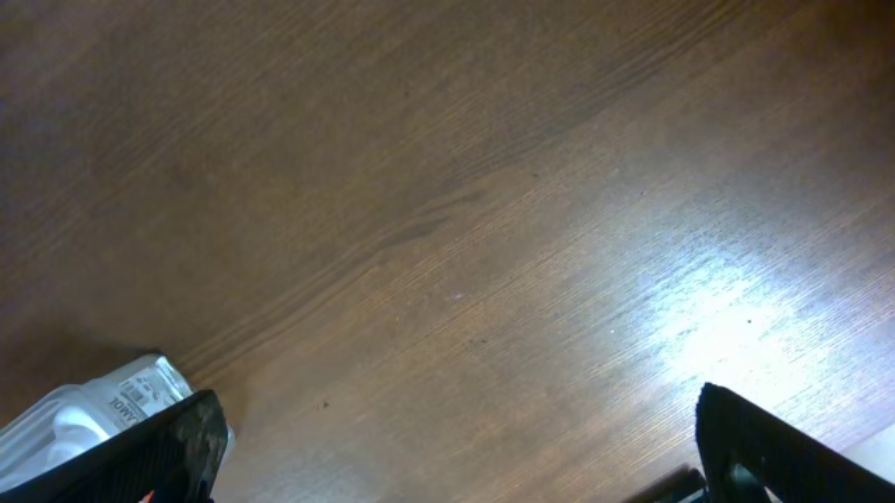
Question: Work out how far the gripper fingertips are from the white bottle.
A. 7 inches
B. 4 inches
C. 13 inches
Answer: C. 13 inches

